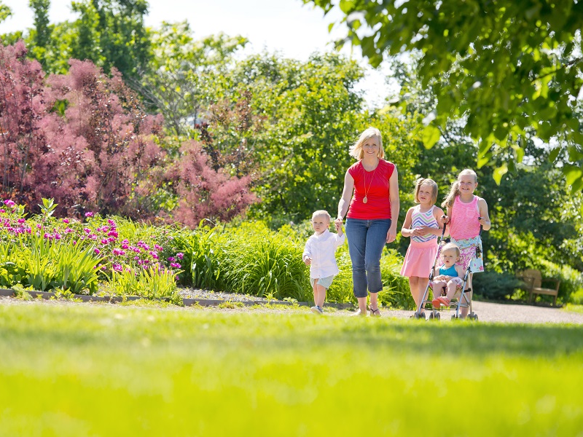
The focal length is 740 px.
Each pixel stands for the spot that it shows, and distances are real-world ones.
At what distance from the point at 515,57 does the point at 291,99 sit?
51.5 ft

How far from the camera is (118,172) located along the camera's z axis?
1491 cm

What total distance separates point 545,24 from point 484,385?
3835mm

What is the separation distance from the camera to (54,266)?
8.97 metres

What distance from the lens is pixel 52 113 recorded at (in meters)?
16.9

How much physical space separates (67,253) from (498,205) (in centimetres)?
1925

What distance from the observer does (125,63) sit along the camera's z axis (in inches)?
1523

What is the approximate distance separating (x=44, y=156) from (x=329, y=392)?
1263 centimetres

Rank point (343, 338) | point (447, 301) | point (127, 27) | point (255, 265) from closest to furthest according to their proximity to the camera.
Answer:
point (343, 338), point (447, 301), point (255, 265), point (127, 27)

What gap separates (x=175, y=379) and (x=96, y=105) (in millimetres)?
13642

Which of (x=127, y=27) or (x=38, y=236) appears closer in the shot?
(x=38, y=236)

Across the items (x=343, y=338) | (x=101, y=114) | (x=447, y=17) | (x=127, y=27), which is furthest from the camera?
(x=127, y=27)

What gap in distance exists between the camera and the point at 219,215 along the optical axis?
53.4 feet

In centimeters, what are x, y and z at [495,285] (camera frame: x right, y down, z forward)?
(639, 209, 2346)

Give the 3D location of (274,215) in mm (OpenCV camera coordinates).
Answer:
(-464, -69, 20152)

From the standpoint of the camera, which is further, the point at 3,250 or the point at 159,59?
the point at 159,59

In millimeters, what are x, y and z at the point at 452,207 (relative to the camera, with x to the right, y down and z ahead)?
(1962, -129, 9124)

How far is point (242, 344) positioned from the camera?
3.81m

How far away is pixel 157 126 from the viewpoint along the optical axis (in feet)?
52.9

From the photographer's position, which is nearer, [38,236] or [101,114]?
[38,236]

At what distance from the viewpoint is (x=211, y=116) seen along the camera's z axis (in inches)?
782

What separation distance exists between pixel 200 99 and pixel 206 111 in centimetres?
80

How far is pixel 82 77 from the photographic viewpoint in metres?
15.7
